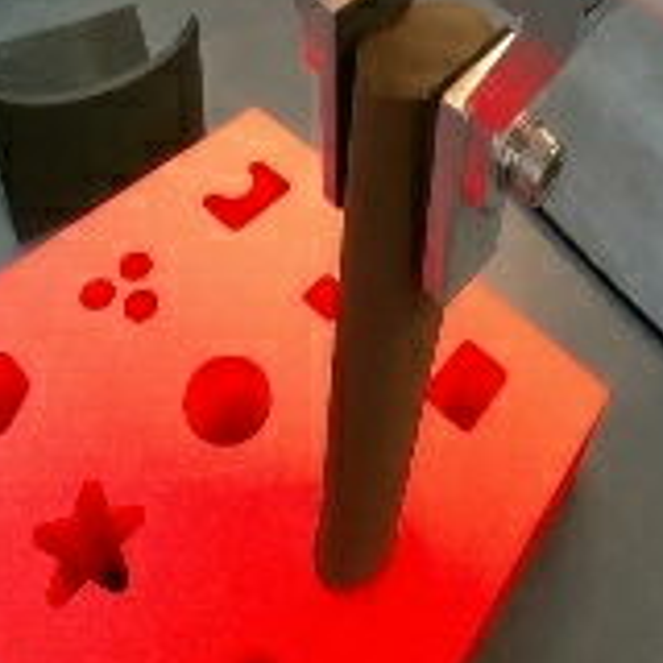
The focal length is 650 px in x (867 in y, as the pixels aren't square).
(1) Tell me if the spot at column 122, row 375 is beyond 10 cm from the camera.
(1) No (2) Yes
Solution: (2) Yes
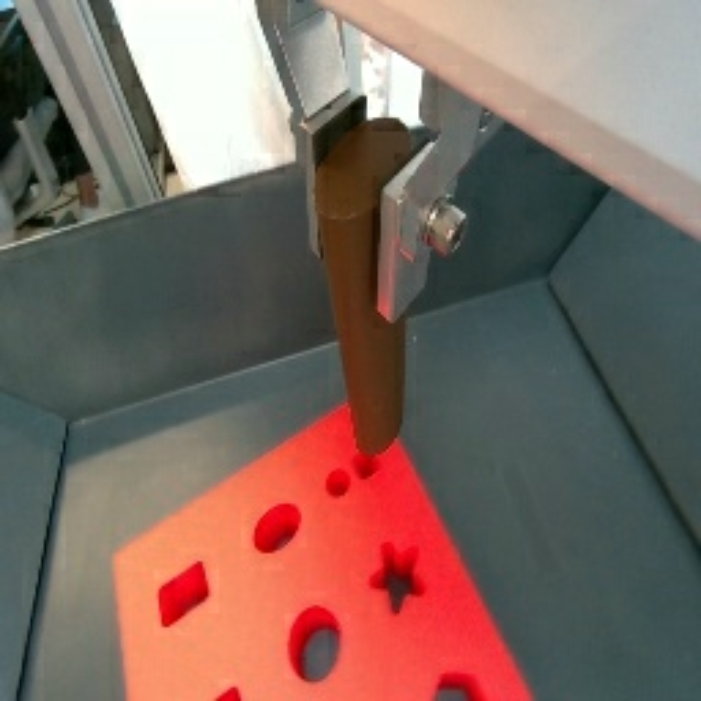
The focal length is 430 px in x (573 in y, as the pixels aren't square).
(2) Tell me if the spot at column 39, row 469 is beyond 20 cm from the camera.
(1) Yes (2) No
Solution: (1) Yes
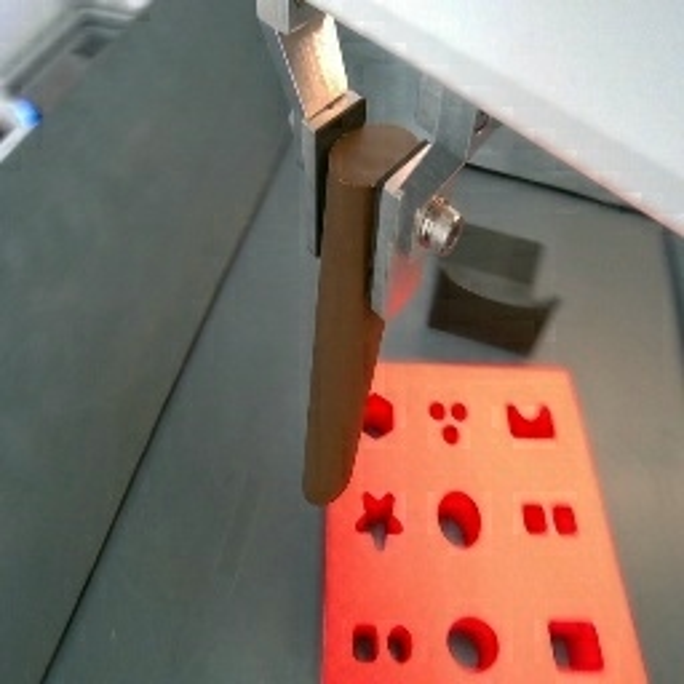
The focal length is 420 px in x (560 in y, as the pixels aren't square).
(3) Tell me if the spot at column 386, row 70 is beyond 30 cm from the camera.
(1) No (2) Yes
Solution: (2) Yes
